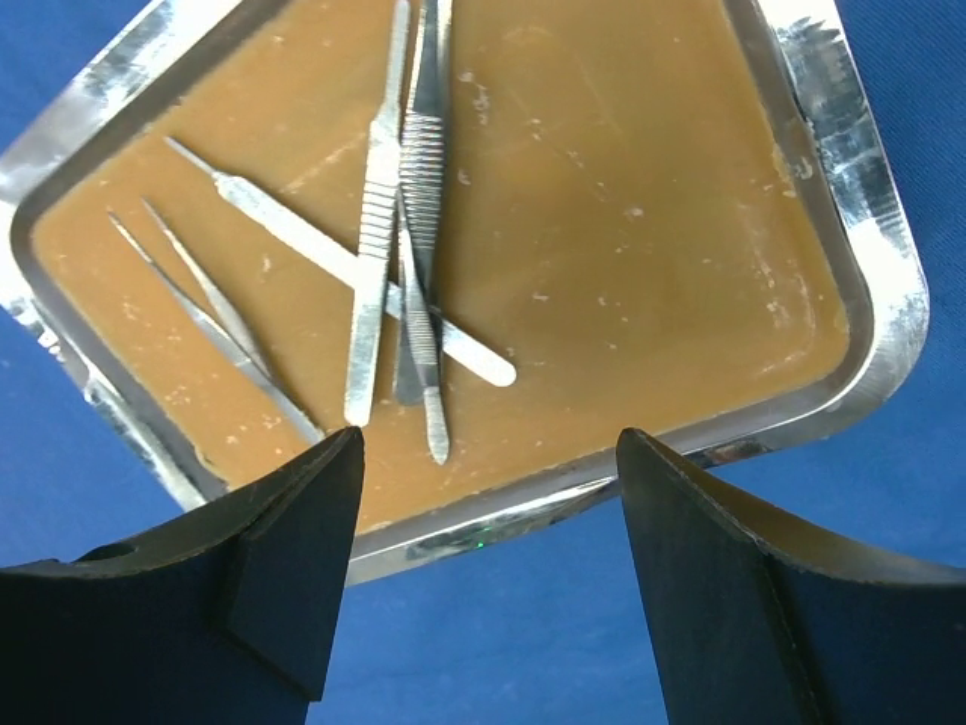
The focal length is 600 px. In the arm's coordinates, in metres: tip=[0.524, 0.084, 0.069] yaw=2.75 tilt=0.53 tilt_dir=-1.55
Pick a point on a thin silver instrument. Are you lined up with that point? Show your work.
Thin silver instrument: at (307, 240)
Where the gripper would land: (521, 378)
Gap right in the image ≈ -0.065 m
Gap up in the image ≈ 0.041 m
Image right, in the arm's axes = (cos(yaw), sin(yaw)) = (cos(2.75), sin(2.75)) = (-0.924, 0.382)
Image up, in the arm's axes = (-sin(yaw), cos(yaw)) = (-0.382, -0.924)
Move = gap right × image right + gap up × image up = -0.065 × (-0.924, 0.382) + 0.041 × (-0.382, -0.924) = (0.044, -0.063) m
Target = tip + move = (0.524, 0.084) + (0.044, -0.063) = (0.568, 0.021) m
Distance to move = √(0.044² + (-0.063)²) = 0.077 m
Lined up (within 0.02 m)? 0.077 ≥ 0.02, so no
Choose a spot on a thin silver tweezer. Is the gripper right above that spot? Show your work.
Thin silver tweezer: at (381, 192)
Where the gripper would land: (521, 378)
Gap right in the image ≈ -0.039 m
Gap up in the image ≈ 0.057 m
Image right, in the arm's axes = (cos(yaw), sin(yaw)) = (cos(2.75), sin(2.75)) = (-0.924, 0.382)
Image up, in the arm's axes = (-sin(yaw), cos(yaw)) = (-0.382, -0.924)
Move = gap right × image right + gap up × image up = -0.039 × (-0.924, 0.382) + 0.057 × (-0.382, -0.924) = (0.014, -0.068) m
Target = tip + move = (0.524, 0.084) + (0.014, -0.068) = (0.538, 0.016) m
Distance to move = √(0.014² + (-0.068)²) = 0.069 m
Lined up (within 0.02 m)? 0.069 ≥ 0.02, so no
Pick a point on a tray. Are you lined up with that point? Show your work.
Tray: at (793, 41)
Where the gripper would land: (521, 378)
Gap right in the image ≈ 0.062 m
Gap up in the image ≈ 0.091 m
Image right, in the arm's axes = (cos(yaw), sin(yaw)) = (cos(2.75), sin(2.75)) = (-0.924, 0.382)
Image up, in the arm's axes = (-sin(yaw), cos(yaw)) = (-0.382, -0.924)
Move = gap right × image right + gap up × image up = 0.062 × (-0.924, 0.382) + 0.091 × (-0.382, -0.924) = (-0.092, -0.060) m
Target = tip + move = (0.524, 0.084) + (-0.092, -0.060) = (0.432, 0.024) m
Distance to move = √((-0.092)² + (-0.060)²) = 0.110 m
Lined up (within 0.02 m)? 0.110 ≥ 0.02, so no
